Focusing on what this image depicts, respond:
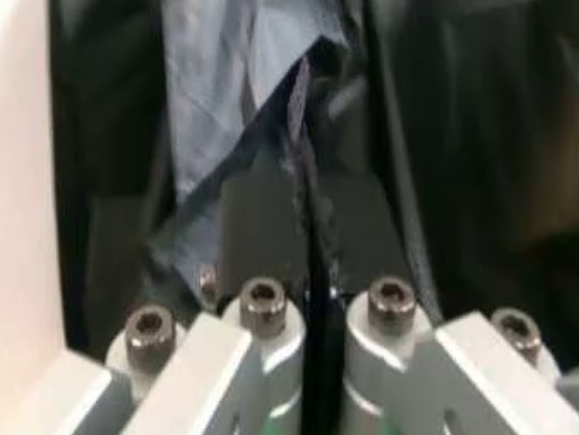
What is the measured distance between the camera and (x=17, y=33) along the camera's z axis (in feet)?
0.936

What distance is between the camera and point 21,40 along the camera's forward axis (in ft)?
0.945

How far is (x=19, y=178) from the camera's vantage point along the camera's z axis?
1.092 ft

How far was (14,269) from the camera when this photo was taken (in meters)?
0.367

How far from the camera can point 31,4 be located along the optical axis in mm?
280

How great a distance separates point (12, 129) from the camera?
0.314 metres

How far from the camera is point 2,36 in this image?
0.284 meters

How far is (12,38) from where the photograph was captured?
11.25 inches
